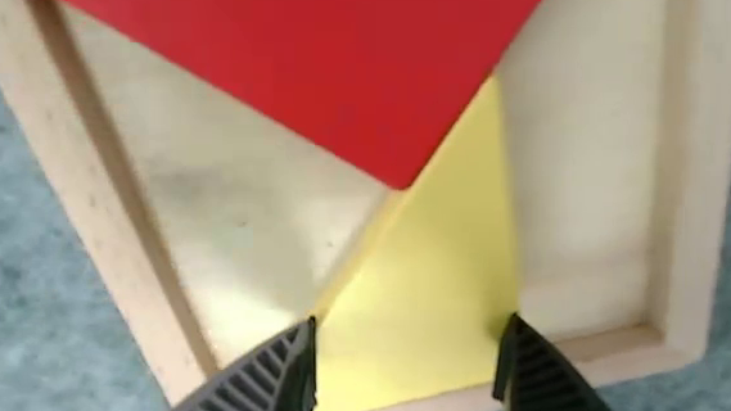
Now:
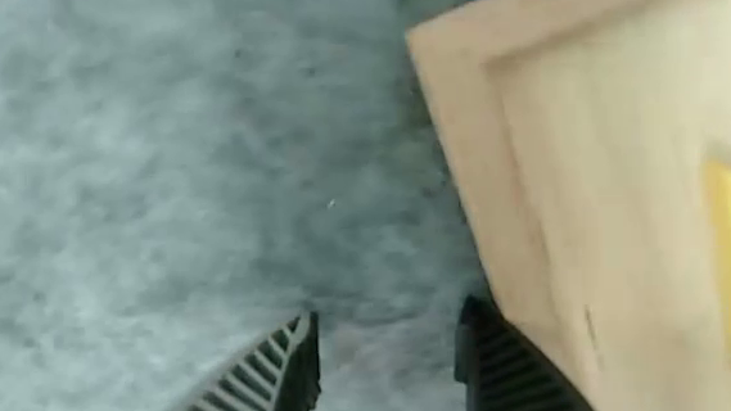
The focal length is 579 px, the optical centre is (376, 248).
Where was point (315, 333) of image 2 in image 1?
on the gripper
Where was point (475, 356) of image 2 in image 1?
on the gripper
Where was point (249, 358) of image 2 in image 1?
on the gripper
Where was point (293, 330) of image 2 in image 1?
on the gripper
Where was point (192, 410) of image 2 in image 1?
on the gripper
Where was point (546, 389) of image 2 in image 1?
on the gripper
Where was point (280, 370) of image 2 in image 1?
on the gripper
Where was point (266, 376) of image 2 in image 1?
on the gripper
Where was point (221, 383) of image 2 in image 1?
on the gripper
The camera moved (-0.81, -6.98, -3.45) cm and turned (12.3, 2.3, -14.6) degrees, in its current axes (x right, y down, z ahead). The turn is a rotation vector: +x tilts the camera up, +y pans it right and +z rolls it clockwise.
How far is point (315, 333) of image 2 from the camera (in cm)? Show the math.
Match in image 1: it moves with the camera, so can't triangulate
Estimated depth ~ 12.4 cm
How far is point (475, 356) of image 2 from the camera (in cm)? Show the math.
Match in image 1: it moves with the camera, so can't triangulate
Estimated depth ~ 11.1 cm
